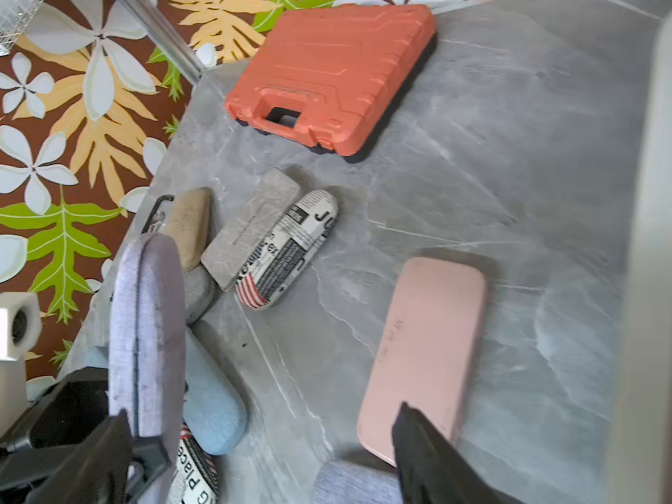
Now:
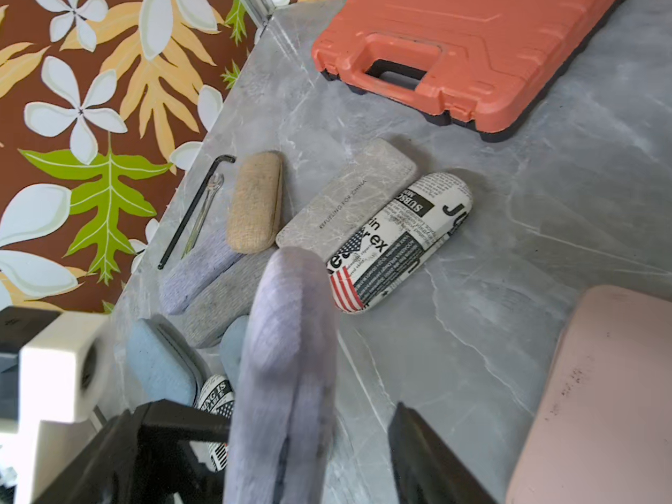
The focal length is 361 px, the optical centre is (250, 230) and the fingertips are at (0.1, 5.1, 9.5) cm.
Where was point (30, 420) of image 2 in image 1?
out of view
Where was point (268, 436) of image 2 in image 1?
[124, 338]
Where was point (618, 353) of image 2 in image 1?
[421, 303]
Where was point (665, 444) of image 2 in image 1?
[445, 359]
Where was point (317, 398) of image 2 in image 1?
[152, 311]
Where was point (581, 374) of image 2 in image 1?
[400, 323]
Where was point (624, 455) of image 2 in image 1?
[423, 373]
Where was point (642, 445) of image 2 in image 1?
[433, 364]
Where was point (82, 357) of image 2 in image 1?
[13, 313]
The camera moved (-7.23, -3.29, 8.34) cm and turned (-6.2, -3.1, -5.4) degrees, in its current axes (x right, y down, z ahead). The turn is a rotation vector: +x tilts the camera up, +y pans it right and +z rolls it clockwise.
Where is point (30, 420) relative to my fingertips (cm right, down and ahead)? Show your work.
In image 1: out of view, so can't triangulate
Estimated depth ≈ 12.9 cm
Right of the camera ≈ -7.9 cm
Down from the camera ≈ 6.4 cm
Offset = (right, down, depth) - fingertips = (-7.9, 6.4, 12.9) - (0.1, 5.1, 9.5) = (-8.0, 1.3, 3.4) cm
Between the fingers? no
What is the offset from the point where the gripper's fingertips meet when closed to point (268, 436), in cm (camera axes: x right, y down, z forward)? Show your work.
In image 1: (124, 338)
Lens distortion: small
Corrected for the turn = (124, 338) rotated by (6.2, 3.1, 5.4) degrees = (141, 284)
Disparity in y = 284 - 436 = -152 px
Pixels from centre = 284 - 230 = 54 px
Depth = (focal length × move down - pixels from centre × move ahead) / disparity = (361 × (-3.29) - 54 × 8.34) / (-152) = (-1187.69 - 450.36) / (-152) = -1638.05 / (-152) = 10.8 cm
Right of the camera ≈ 0.5 cm
Down from the camera ≈ 5.8 cm
Offset = (right, down, depth) - fingertips = (0.5, 5.8, 10.8) - (0.1, 5.1, 9.5) = (0.4, 0.7, 1.3) cm
Between the fingers? maybe
